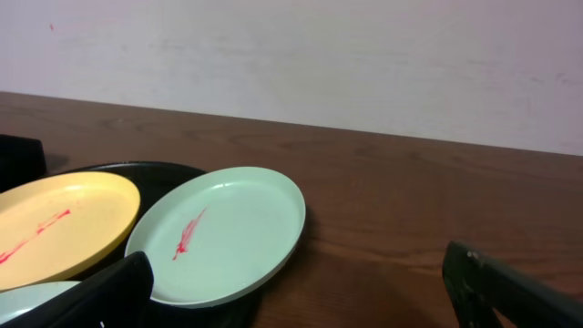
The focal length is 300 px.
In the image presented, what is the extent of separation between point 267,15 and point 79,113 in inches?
18.62

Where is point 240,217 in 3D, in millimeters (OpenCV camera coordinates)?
(-56, 63, 342)

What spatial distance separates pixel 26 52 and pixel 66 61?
0.108 m

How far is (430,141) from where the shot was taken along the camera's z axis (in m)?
0.584

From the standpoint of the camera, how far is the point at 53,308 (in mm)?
62

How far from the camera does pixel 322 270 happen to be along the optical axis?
0.306 m

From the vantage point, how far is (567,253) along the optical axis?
0.336m

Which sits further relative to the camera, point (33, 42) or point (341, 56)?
point (33, 42)

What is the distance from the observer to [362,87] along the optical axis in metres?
0.568

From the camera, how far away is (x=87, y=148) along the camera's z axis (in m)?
0.518

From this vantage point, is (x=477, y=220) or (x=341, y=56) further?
(x=341, y=56)

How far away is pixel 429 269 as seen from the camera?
12.21 inches

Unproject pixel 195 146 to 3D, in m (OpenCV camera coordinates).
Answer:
(-0.169, -0.030, 0.536)

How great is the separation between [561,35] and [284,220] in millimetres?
527

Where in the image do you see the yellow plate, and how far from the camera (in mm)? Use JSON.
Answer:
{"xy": [59, 223], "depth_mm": 343}

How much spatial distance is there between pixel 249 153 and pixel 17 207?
31.6 cm

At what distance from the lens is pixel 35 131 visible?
0.566m

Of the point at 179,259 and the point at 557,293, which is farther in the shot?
the point at 179,259
